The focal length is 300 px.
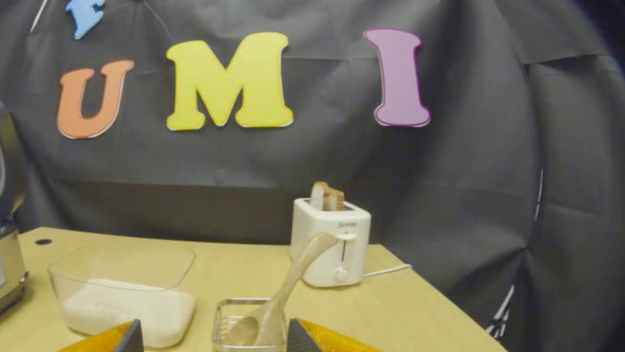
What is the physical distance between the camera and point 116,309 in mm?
260

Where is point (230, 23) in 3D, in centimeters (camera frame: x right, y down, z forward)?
(-19.2, -52.2, 76.2)

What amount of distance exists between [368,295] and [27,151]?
1.25 metres

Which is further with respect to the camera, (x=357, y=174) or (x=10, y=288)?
(x=357, y=174)

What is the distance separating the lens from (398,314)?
454 mm

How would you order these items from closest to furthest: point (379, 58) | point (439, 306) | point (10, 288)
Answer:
point (10, 288)
point (439, 306)
point (379, 58)

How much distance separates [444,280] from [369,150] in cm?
46.6

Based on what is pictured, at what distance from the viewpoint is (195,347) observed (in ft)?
1.02

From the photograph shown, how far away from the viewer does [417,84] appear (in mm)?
725

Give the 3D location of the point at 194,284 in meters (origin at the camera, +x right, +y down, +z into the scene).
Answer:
(-0.221, 0.240, 0.508)

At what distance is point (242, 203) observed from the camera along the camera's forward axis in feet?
2.56

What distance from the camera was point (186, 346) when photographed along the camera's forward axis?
307mm

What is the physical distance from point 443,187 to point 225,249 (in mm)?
624

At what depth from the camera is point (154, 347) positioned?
0.28 m

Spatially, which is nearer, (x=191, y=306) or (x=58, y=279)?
(x=58, y=279)

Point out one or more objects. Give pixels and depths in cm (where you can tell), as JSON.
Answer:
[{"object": "white toaster", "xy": [325, 265], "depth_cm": 55.4}, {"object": "wooden spoon", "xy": [286, 285]}, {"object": "wooden table", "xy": [419, 318], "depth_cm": 44.0}]

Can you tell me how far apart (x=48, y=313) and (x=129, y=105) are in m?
0.73

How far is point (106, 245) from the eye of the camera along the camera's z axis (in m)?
0.67
